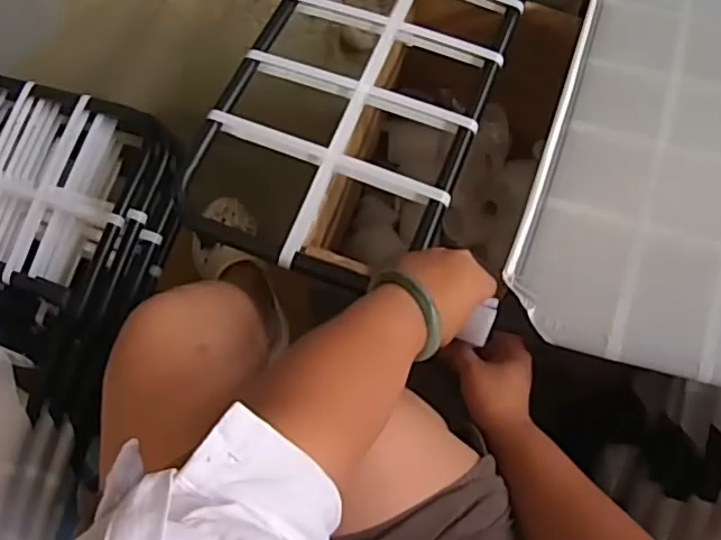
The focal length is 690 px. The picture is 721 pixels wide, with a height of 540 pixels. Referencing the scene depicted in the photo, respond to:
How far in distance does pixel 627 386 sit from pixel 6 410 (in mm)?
714

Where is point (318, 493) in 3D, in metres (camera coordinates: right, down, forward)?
(-0.021, 0.108, 0.324)

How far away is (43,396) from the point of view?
27.84 inches

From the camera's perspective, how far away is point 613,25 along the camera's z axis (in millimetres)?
715

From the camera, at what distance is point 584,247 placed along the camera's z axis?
1.965ft

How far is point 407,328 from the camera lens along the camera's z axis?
481mm

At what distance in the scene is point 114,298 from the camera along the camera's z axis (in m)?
0.816

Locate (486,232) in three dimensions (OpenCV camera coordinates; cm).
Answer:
(17.5, -5.3, 95.6)

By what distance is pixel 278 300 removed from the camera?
3.181 ft

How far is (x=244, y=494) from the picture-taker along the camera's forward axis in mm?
294

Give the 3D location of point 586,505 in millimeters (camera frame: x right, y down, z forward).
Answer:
(161, 169, 457)

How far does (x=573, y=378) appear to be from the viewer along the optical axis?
797 mm

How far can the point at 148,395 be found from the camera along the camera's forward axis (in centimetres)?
49.3
